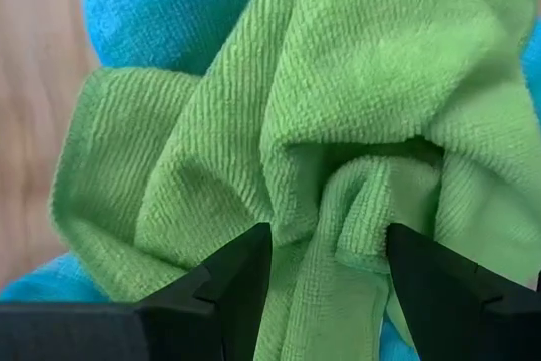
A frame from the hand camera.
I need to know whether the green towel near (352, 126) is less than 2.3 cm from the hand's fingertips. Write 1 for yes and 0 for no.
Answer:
0
